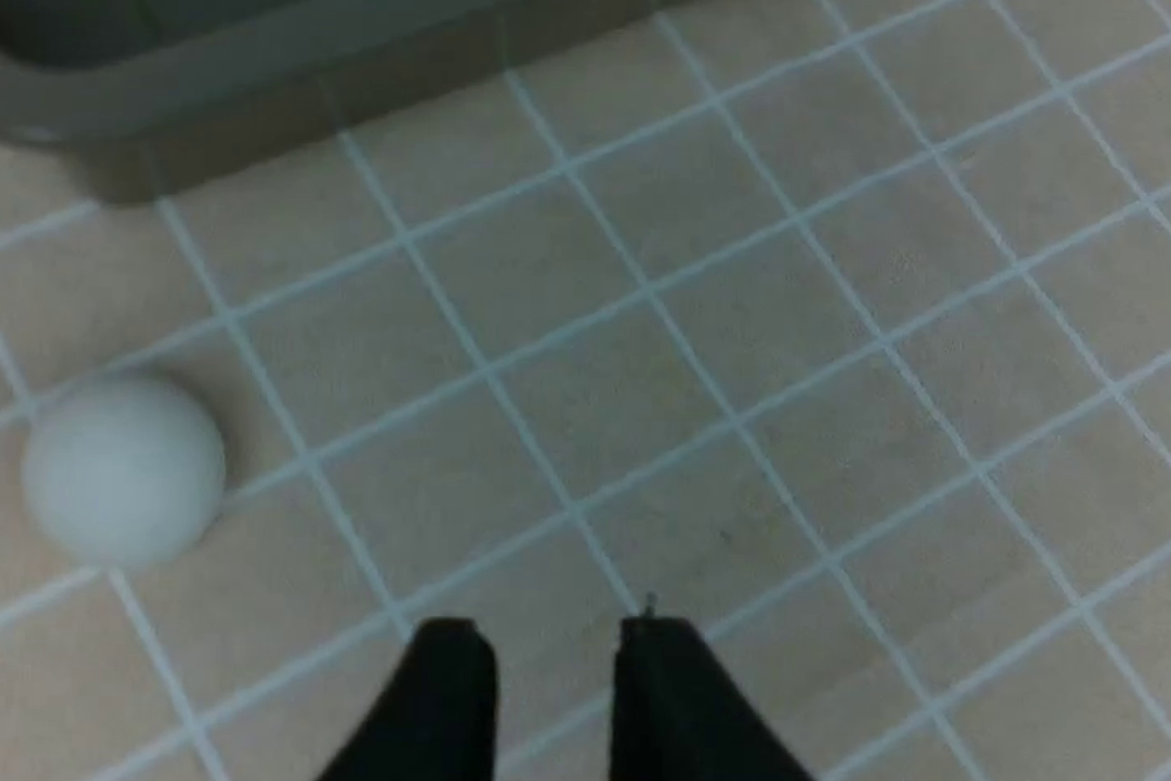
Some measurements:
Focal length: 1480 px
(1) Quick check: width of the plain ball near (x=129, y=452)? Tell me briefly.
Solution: The plain ball near (x=129, y=452) has a width of 0.039m.
